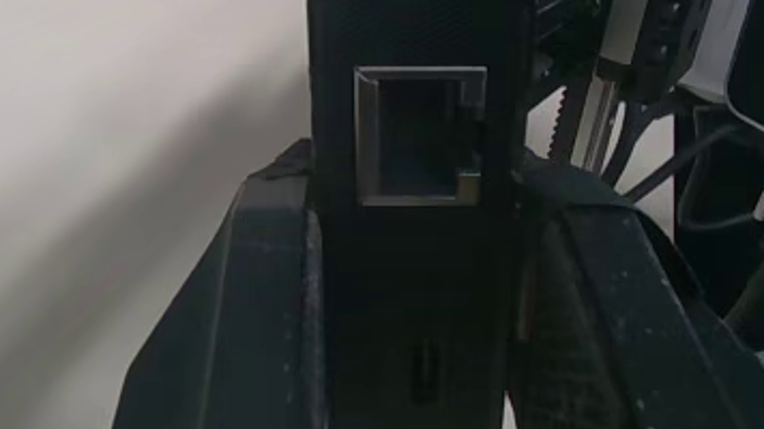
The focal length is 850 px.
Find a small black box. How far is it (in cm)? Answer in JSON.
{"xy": [417, 3], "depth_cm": 7.8}
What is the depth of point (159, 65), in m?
0.270
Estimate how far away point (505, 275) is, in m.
0.085
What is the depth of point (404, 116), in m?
0.081
